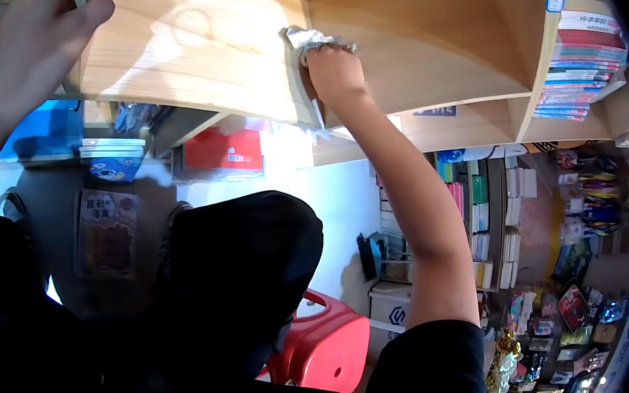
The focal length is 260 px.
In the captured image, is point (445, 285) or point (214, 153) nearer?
point (445, 285)

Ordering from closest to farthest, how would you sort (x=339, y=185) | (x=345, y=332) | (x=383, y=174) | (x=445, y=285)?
1. (x=445, y=285)
2. (x=383, y=174)
3. (x=345, y=332)
4. (x=339, y=185)

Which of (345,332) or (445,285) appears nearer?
(445,285)

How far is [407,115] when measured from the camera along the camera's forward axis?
74.2 cm

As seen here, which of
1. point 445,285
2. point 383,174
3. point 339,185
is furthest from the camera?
point 339,185

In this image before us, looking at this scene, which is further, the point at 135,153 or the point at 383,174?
the point at 135,153

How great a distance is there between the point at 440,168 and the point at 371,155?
1.234 m

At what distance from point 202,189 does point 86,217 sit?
1.250 feet

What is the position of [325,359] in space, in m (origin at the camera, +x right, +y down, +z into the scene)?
(0.038, 0.354, 0.476)

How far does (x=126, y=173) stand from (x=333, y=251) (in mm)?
1036

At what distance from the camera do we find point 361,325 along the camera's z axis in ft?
1.918

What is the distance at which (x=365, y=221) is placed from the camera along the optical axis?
4.966 ft

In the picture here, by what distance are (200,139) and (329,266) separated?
95.4 centimetres

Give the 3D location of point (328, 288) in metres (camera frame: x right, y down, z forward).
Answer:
(0.081, 0.464, 1.234)

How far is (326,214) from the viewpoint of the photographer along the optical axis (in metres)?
1.285

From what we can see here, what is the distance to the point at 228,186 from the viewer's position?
2.628 feet

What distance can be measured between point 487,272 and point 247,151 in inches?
54.42

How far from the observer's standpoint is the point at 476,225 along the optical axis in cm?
127.0

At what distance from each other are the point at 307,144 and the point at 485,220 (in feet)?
3.653

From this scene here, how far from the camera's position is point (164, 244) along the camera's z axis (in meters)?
0.587

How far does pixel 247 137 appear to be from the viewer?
0.589 meters

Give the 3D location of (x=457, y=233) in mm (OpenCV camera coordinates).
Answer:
(186, 44, 287)

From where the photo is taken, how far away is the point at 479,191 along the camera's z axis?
4.145ft
